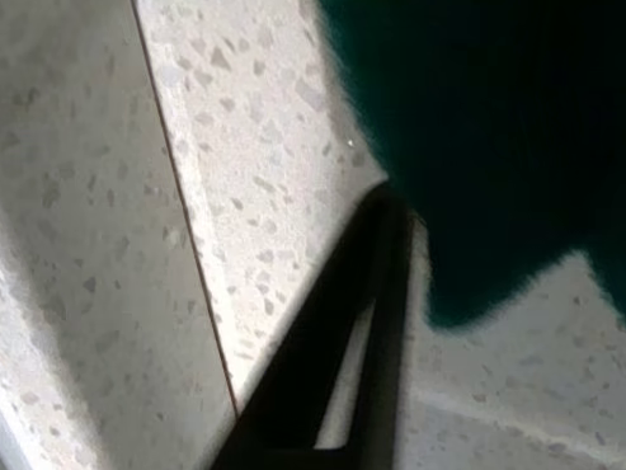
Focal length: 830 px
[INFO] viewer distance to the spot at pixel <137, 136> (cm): 16
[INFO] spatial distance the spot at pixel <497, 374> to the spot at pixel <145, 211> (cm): 8
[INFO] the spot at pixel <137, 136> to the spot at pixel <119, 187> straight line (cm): 1
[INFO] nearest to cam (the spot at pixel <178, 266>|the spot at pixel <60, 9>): spot at pixel <60, 9>
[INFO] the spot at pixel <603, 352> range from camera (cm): 16
